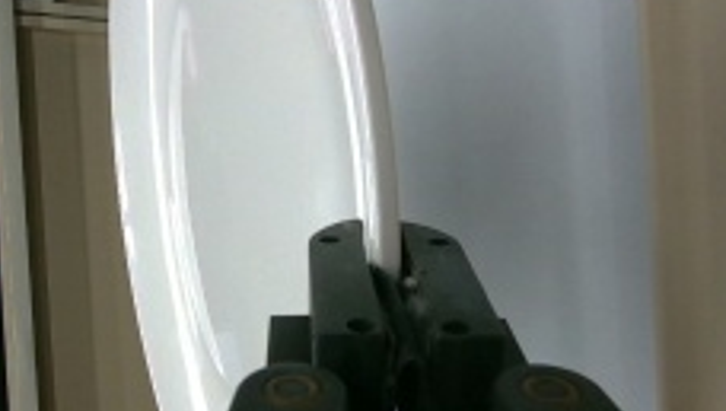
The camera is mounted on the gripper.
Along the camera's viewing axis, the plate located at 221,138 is 21.6 centimeters out.
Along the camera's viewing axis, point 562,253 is 22.2 centimeters out.
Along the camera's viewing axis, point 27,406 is 127.1 centimeters out.
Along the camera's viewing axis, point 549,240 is 22.7 centimeters out.
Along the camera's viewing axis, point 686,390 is 18.3 centimeters out.
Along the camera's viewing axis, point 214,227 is 22.4 centimeters out.
